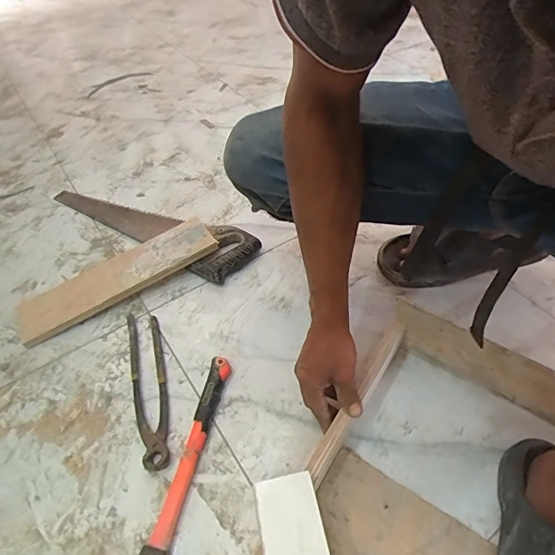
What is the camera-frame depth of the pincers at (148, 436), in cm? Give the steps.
Edge pixels: (134, 316), (149, 471)
True size across the line of sight ≈ 21.5 cm
Apparent size = √((149 − 134)² + (471 − 316)²) = 156 px
Focal length ≈ 410 px
Distance from the camera = focal length × true size ÷ apparent size = 410 × 21.5 ÷ 156 = 56.5 cm
